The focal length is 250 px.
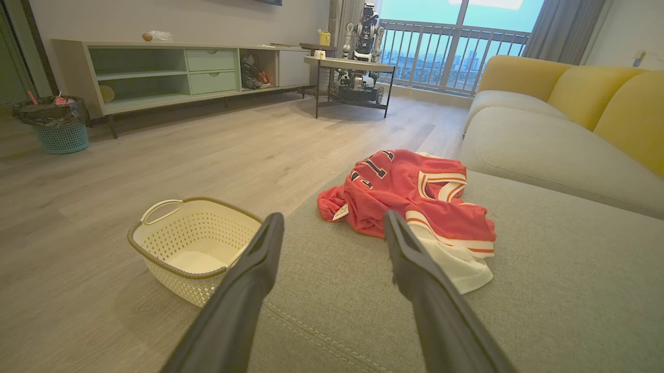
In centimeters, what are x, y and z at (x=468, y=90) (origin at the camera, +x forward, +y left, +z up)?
(361.0, -194.9, 154.8)

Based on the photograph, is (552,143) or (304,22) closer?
(552,143)

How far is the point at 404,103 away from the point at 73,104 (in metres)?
3.161

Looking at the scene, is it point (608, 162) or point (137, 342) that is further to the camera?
point (608, 162)

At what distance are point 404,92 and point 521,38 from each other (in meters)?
1.548

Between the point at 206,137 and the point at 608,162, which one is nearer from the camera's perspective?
the point at 608,162

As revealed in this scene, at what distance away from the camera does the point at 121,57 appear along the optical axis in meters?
1.507

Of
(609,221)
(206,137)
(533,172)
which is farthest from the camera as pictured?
(206,137)

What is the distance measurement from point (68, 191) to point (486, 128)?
170.6cm

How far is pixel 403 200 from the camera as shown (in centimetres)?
29.0

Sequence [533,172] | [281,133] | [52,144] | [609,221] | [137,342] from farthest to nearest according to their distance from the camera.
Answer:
[281,133] > [52,144] > [533,172] > [137,342] > [609,221]

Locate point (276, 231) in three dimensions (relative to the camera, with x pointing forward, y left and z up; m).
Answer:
(0.093, 0.021, -0.012)

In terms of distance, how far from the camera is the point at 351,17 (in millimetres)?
3521

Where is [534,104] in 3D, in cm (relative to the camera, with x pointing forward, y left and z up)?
(178.2, -145.2, 67.5)

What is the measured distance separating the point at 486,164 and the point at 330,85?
2474mm

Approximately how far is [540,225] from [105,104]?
79.02 inches

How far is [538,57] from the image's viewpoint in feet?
9.551

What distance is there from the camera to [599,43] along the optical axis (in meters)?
2.299

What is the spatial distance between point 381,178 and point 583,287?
0.257 meters

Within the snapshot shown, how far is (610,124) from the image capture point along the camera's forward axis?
3.883 feet

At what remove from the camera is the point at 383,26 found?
3.820m

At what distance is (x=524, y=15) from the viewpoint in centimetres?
299.5

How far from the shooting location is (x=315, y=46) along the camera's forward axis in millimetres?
2868
